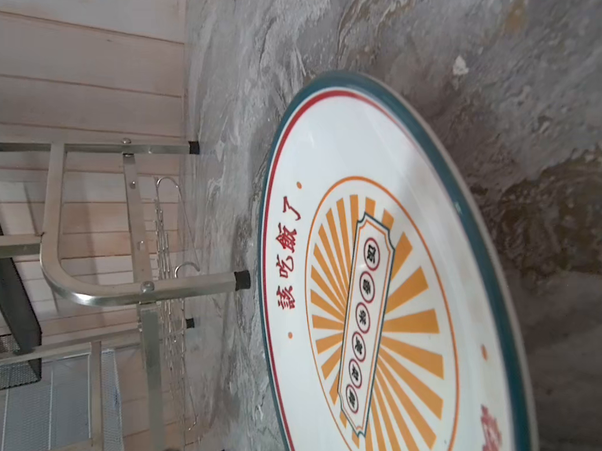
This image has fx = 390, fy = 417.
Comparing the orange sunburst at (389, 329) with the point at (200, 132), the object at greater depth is the point at (200, 132).
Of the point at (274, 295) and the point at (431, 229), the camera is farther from the point at (274, 295).
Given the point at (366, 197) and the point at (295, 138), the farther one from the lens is the point at (295, 138).
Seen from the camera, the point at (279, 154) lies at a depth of 18.1 cm.
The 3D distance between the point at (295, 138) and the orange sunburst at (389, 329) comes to 8.2 cm.
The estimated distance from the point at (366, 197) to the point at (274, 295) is 10.2 cm.
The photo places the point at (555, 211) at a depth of 9.2 cm.
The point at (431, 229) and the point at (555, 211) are 3.1 cm apart.
